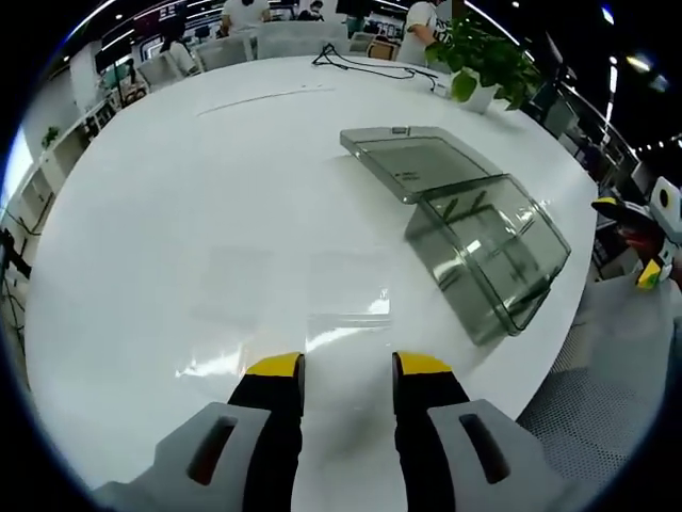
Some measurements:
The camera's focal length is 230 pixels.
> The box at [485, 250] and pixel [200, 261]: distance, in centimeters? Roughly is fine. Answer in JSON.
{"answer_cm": 25}
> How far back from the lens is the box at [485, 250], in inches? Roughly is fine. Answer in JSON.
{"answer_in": 7}
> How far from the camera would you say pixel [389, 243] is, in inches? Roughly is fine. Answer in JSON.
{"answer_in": 7}
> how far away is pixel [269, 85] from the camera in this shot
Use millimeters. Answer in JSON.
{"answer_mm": 377}
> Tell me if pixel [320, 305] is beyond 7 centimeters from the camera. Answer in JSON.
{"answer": true}
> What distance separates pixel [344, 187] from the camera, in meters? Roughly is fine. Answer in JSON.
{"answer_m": 0.21}
